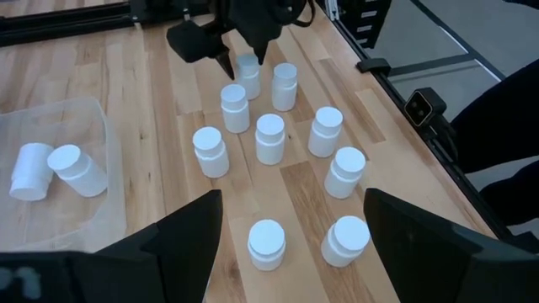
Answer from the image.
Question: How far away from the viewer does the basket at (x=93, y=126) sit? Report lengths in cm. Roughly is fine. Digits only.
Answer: 44

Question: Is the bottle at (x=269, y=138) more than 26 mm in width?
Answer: yes

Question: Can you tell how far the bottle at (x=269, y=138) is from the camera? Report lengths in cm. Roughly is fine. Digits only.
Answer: 35

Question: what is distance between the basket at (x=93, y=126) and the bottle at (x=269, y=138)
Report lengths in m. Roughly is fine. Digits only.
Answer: 0.30

